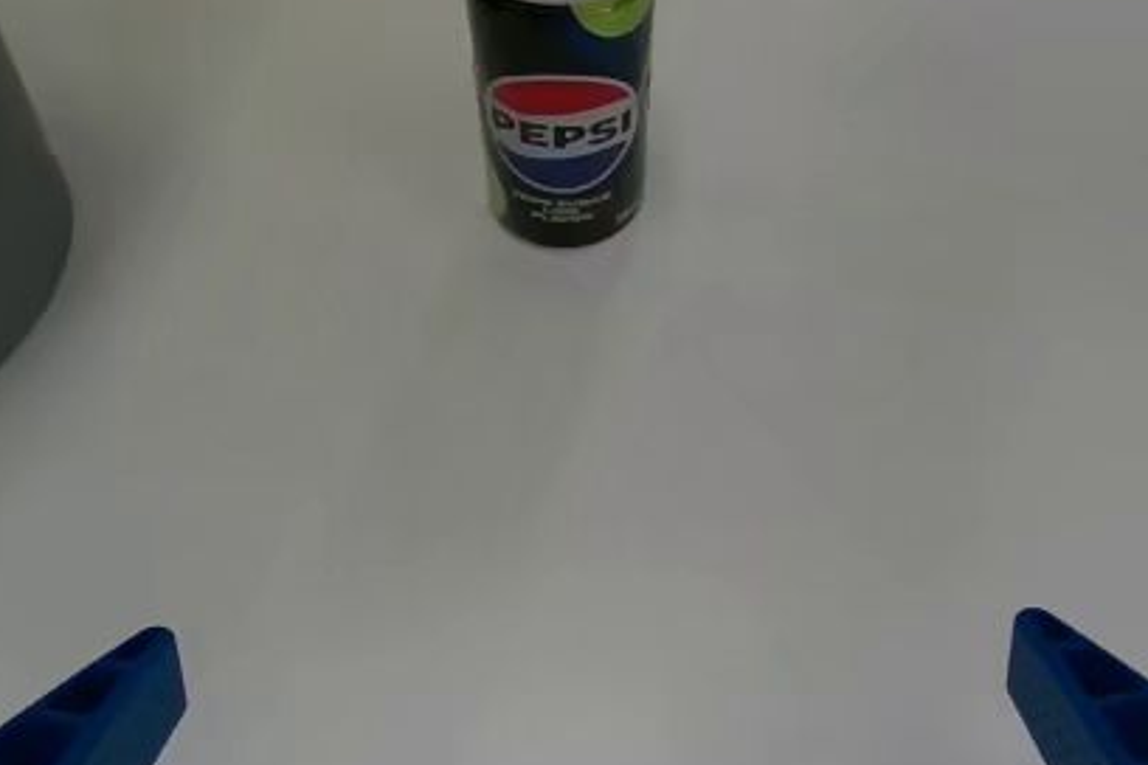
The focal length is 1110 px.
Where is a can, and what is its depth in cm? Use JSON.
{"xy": [566, 60], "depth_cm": 29.0}
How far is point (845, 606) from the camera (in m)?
0.298
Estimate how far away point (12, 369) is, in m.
0.336
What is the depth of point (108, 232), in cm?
36.4
